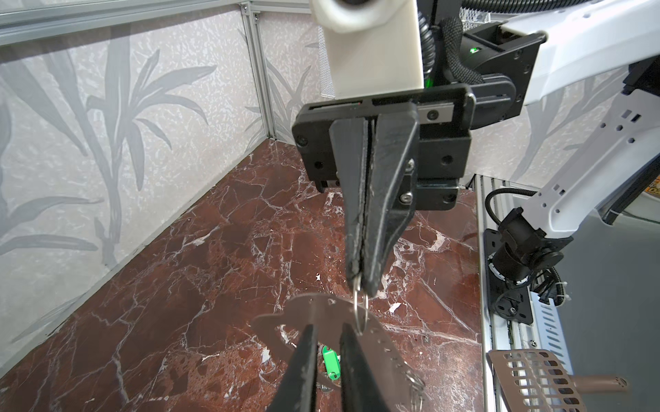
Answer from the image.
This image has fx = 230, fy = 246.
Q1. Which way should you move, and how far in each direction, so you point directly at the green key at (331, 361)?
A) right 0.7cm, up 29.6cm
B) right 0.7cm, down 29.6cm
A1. B)

